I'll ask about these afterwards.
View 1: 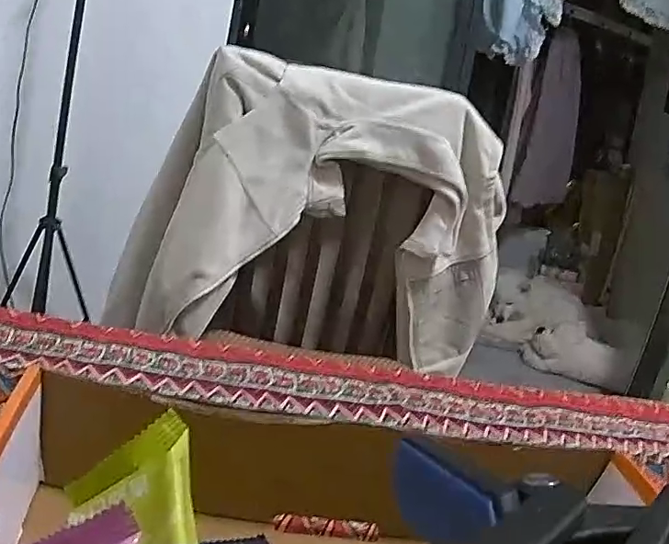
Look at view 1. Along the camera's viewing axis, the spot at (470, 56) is 189 cm out.
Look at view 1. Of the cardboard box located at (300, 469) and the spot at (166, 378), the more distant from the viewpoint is the spot at (166, 378).
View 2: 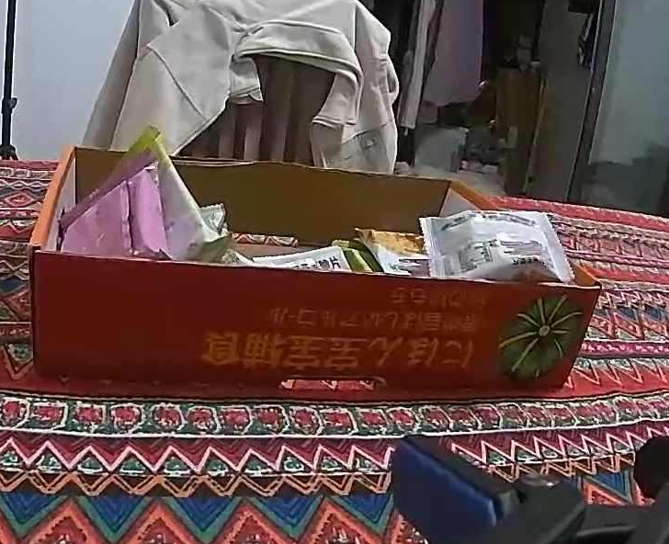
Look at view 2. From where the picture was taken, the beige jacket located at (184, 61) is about 118 cm away.
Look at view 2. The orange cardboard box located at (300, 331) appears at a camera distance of 35 cm.
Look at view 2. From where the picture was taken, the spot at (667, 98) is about 263 cm away.
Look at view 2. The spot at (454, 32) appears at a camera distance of 341 cm.
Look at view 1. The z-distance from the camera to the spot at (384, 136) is 105 cm.
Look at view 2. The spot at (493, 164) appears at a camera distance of 416 cm.
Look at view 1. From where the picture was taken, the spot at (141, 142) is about 165 cm away.
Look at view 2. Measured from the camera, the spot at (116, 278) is 31 cm away.
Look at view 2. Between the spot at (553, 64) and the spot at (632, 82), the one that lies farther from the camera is the spot at (553, 64).
